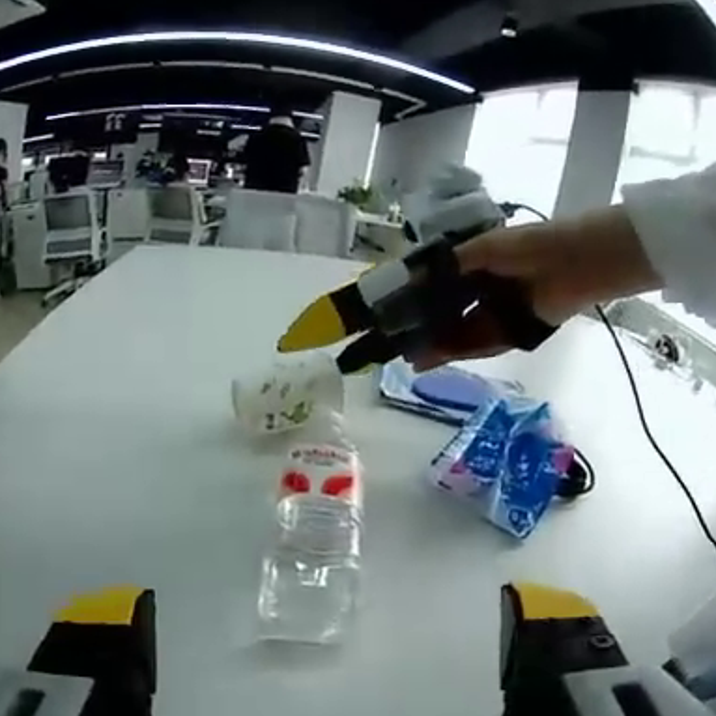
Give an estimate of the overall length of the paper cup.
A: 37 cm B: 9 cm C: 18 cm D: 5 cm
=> B: 9 cm
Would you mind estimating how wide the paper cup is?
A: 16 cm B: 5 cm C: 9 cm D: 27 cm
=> B: 5 cm
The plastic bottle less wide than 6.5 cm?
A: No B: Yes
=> B: Yes
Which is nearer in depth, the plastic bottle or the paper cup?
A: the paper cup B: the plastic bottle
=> B: the plastic bottle
